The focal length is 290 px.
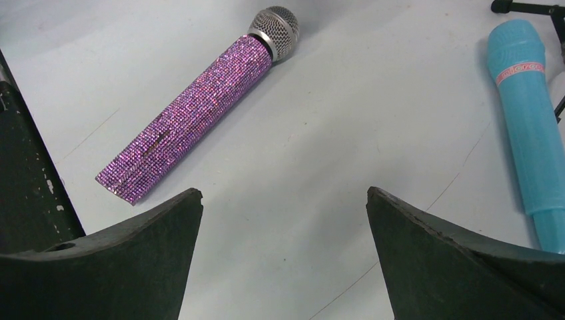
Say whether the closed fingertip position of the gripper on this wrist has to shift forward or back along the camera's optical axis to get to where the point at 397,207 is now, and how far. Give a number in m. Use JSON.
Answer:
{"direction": "back", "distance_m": 0.037}

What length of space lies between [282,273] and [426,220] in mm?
143

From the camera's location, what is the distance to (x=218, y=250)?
0.22m

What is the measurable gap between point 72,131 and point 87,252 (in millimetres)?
261

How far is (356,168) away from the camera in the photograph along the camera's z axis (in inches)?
10.10

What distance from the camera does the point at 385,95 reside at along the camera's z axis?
0.29m

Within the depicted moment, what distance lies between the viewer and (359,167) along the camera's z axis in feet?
0.84

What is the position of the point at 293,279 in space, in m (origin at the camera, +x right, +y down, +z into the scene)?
(0.006, 0.088, 0.214)

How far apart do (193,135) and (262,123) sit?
6.7cm

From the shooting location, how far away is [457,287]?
7.2 cm

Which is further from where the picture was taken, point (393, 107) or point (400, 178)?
point (393, 107)

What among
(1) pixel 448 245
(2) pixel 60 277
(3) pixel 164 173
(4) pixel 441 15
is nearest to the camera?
(2) pixel 60 277

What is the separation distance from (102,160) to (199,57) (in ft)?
0.48

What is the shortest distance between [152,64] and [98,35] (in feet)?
0.28

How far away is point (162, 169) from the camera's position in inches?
9.18

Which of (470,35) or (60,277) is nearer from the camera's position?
(60,277)

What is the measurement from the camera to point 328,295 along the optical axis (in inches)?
8.23

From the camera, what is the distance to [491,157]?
26.3cm

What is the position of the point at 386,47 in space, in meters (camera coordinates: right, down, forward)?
(0.117, -0.130, 0.327)

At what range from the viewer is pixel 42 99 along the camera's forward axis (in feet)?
0.95

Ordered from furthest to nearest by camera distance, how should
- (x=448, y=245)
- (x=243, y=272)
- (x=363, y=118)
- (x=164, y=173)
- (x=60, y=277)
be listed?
(x=363, y=118) → (x=164, y=173) → (x=243, y=272) → (x=448, y=245) → (x=60, y=277)

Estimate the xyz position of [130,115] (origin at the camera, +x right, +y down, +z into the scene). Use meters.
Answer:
(-0.152, -0.045, 0.280)

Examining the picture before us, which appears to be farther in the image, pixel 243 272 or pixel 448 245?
pixel 243 272

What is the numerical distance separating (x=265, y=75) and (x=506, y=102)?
23.7cm

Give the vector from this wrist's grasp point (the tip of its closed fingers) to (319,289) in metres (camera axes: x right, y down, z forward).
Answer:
(0.026, 0.077, 0.062)

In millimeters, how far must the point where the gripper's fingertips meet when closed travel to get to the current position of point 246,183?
105

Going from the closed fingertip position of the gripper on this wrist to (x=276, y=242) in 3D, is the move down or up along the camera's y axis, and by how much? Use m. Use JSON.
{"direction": "down", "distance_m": 0.047}
